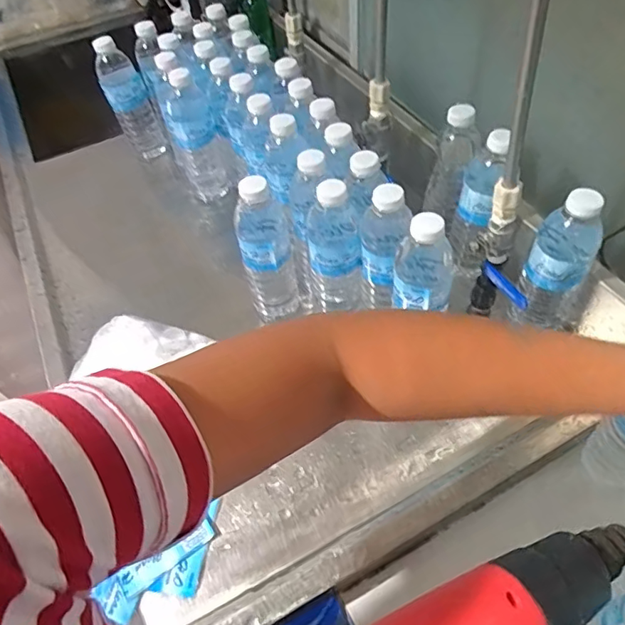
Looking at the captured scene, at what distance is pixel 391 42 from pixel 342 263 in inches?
20.71

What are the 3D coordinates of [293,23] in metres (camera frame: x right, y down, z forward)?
(-0.030, -0.464, 0.820)

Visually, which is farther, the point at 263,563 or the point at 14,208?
the point at 14,208

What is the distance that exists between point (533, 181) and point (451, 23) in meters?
0.358

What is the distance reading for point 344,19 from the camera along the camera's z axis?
3.366 feet

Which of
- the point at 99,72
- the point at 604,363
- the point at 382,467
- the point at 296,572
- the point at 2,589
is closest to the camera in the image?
the point at 2,589

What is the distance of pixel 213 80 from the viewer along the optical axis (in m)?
0.765

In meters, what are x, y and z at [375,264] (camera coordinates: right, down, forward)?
(0.071, -0.054, 0.573)

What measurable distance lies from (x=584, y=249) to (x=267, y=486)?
1.329 ft

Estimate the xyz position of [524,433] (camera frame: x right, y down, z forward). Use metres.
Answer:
(0.231, 0.131, 0.556)

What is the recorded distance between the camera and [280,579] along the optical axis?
49.1cm

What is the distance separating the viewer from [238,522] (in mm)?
522

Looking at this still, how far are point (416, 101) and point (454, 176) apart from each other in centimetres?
38.4

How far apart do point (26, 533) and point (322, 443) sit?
0.391 m

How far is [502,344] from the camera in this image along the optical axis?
1.007ft

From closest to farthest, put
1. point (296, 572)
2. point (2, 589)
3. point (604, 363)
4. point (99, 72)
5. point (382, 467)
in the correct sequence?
point (2, 589) < point (604, 363) < point (296, 572) < point (382, 467) < point (99, 72)

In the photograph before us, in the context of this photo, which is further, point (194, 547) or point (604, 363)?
point (194, 547)

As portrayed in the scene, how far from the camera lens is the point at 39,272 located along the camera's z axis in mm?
776

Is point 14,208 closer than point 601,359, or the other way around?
point 601,359

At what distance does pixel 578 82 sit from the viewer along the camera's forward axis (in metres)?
0.593

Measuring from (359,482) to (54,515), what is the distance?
1.265 ft

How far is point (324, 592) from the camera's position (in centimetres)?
48.0

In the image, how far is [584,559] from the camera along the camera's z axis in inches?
14.35
